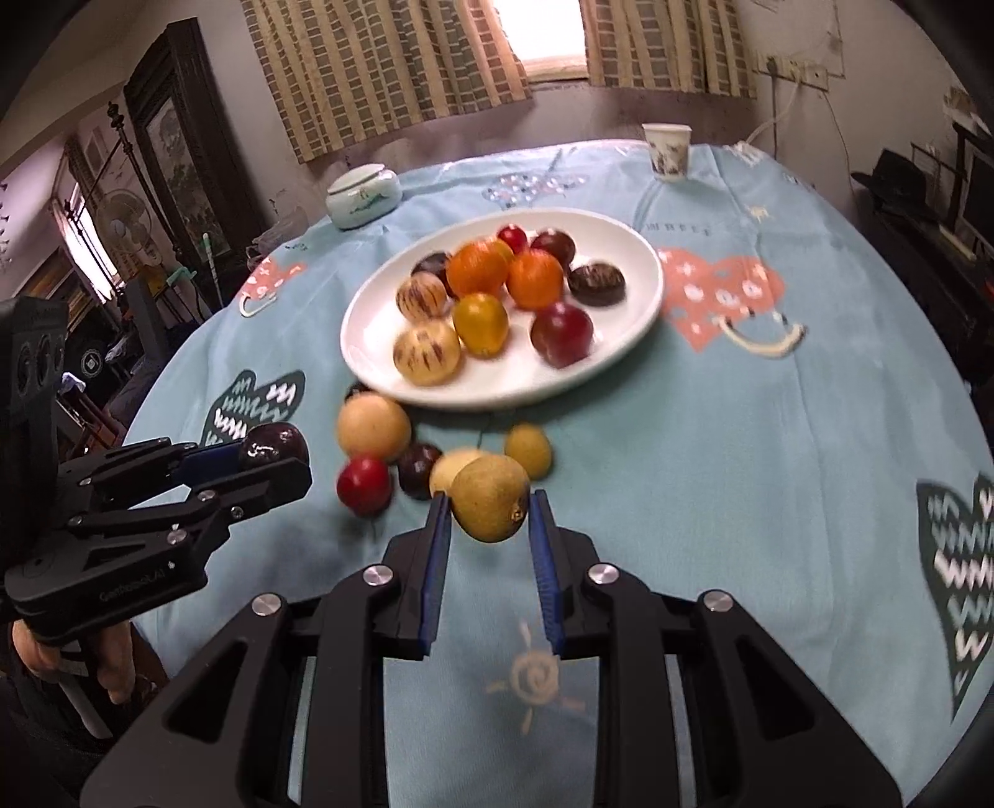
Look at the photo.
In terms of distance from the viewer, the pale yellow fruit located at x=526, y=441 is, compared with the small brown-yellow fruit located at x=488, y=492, farther.
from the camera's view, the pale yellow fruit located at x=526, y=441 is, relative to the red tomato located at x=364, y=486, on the right.
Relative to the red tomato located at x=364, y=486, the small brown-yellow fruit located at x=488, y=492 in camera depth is closer.
